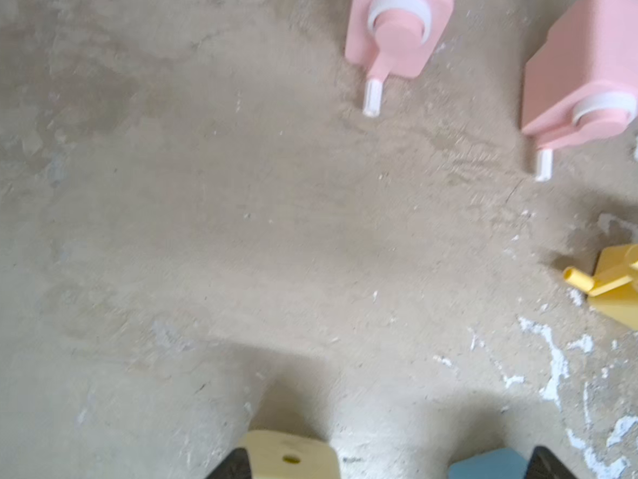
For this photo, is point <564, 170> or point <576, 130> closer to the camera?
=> point <576, 130>
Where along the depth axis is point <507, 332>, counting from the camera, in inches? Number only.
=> 9.6
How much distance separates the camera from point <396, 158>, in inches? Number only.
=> 10.0
